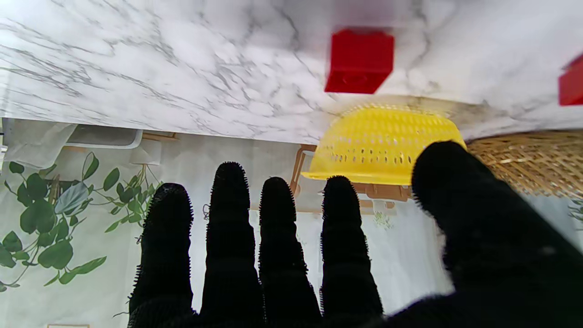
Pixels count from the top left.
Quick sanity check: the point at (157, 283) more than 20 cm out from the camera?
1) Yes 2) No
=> 2
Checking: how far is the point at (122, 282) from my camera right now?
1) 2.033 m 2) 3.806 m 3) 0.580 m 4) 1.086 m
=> 3
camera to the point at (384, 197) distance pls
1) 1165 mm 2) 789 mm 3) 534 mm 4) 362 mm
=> 2
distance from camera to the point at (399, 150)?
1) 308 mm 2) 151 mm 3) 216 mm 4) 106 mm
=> 3
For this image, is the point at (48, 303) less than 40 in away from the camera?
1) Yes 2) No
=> 1
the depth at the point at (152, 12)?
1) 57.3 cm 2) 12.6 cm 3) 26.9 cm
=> 2
